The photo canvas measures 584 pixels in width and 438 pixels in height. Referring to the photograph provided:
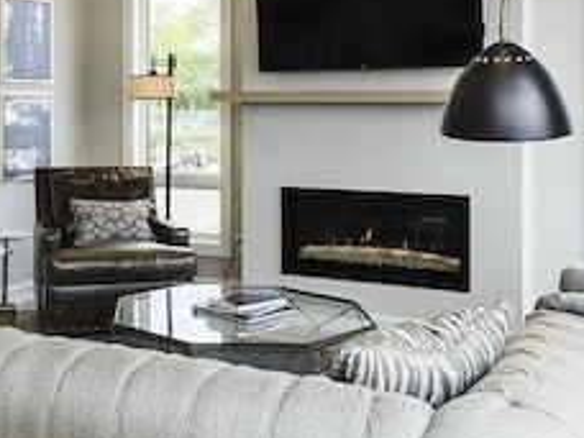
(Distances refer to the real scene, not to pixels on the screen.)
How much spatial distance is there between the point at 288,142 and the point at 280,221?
1.54 feet

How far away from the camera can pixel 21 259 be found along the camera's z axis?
243 inches

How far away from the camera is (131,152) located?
6700mm

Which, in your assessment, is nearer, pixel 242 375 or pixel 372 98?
pixel 242 375

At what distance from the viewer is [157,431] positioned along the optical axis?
1848 millimetres

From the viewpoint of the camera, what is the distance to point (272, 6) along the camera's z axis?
5612 millimetres

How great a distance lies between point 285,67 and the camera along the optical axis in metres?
5.67

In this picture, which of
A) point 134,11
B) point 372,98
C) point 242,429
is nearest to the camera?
point 242,429

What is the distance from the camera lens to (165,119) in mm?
6668

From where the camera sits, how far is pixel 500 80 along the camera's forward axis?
80.4 inches

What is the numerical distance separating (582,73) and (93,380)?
168 inches

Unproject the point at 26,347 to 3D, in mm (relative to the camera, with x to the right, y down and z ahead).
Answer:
(-566, 276, 2051)

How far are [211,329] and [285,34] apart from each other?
235cm

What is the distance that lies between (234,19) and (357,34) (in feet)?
3.78

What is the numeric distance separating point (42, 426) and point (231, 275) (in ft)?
14.7

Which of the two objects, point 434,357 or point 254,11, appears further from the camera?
point 254,11

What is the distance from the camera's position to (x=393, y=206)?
5.60m

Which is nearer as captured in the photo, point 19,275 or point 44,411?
point 44,411

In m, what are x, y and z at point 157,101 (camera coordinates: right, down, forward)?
(-0.91, -0.79, 6.49)

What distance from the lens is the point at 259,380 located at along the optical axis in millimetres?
1892

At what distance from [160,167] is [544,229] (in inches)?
99.8

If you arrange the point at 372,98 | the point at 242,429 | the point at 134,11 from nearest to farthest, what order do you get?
the point at 242,429
the point at 372,98
the point at 134,11

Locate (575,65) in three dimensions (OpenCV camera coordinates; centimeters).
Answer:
(151, -85, 558)
